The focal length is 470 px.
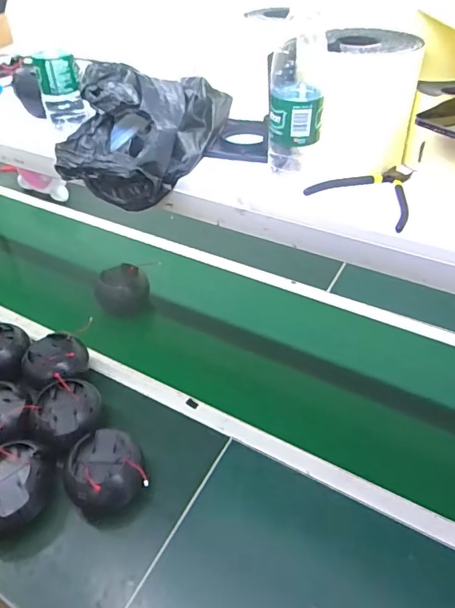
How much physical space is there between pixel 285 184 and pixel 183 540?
1.882ft

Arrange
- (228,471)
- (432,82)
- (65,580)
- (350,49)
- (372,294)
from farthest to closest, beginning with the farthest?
(372,294) → (228,471) → (65,580) → (432,82) → (350,49)

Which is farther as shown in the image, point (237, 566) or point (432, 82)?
point (237, 566)

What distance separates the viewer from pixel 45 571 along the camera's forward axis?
74.3cm

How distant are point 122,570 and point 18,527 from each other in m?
0.20

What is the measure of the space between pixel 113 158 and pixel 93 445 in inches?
19.15

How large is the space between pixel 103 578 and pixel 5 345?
494 millimetres

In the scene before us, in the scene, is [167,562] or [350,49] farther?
[167,562]

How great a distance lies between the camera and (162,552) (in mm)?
750

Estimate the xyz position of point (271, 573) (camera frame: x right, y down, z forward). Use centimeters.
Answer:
(6.6, 40.6, 72.5)

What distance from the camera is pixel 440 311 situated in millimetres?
1142

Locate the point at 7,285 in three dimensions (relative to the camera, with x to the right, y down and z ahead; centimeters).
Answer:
(-78.6, -6.9, 165.6)

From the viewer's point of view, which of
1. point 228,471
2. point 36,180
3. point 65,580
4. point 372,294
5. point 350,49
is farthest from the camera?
point 36,180

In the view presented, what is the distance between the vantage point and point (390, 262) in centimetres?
56.9

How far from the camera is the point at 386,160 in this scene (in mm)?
609

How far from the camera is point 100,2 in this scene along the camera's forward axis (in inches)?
51.54

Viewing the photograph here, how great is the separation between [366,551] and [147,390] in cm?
49.2

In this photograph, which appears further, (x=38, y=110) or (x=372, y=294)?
(x=372, y=294)

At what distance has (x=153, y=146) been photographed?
23.35 inches

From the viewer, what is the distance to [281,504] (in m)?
0.79

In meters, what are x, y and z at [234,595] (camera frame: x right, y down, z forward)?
(0.010, 0.426, 0.706)

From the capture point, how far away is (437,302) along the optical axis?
1.14 metres

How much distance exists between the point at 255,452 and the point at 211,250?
2.156 feet
